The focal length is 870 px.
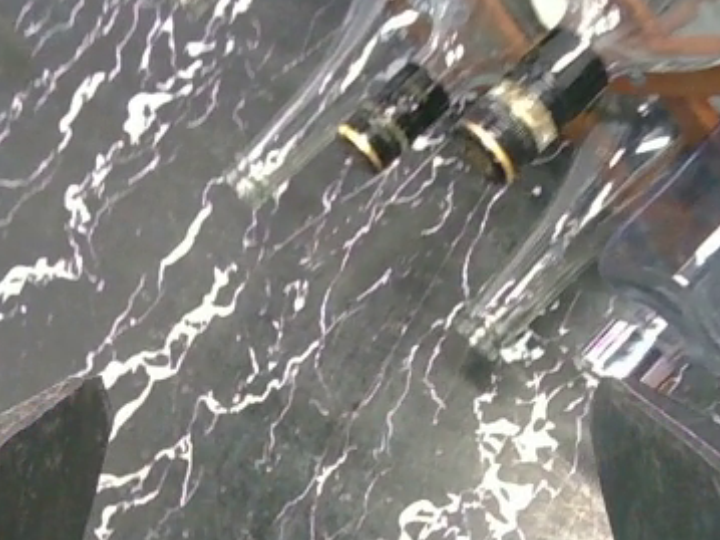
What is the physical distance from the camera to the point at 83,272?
58.7 centimetres

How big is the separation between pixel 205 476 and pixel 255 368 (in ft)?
0.233

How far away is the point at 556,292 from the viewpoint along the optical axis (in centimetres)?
44.6

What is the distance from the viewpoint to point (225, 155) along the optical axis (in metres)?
0.598

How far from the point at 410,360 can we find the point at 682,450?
0.410 meters

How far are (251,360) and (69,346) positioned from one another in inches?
5.04

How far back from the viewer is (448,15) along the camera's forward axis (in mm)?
413

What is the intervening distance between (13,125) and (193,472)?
1.008ft

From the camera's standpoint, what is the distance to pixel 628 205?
43.8cm

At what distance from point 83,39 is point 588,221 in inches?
16.69

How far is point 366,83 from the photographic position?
19.16 inches

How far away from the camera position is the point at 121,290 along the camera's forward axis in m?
0.576

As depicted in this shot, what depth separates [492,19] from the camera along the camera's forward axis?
1.345 feet

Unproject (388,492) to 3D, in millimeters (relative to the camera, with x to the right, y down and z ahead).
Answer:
(16, 126, 490)

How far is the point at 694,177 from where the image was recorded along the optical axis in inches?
14.16

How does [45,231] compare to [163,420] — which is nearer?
[163,420]

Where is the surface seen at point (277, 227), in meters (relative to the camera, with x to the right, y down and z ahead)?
(-0.054, -0.027, 0.568)

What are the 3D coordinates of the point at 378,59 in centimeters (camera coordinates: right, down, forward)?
(1.0, -11.7, 48.6)

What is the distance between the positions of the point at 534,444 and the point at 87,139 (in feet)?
1.245
